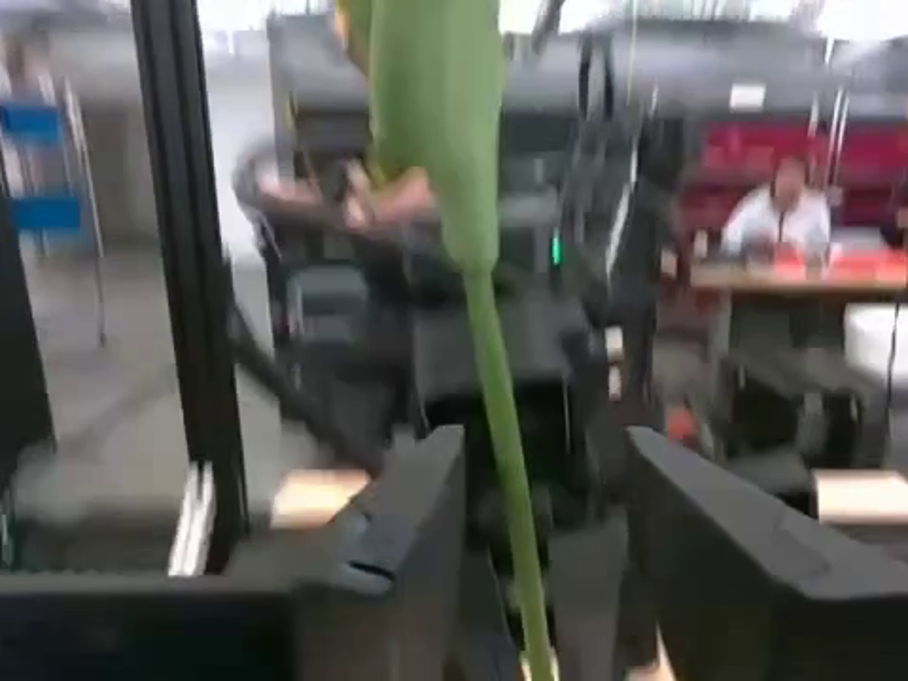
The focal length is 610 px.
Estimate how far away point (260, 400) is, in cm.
51.1
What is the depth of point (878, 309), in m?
2.789
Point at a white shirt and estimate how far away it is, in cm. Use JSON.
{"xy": [799, 227], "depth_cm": 332.4}
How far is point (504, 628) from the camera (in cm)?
16.8
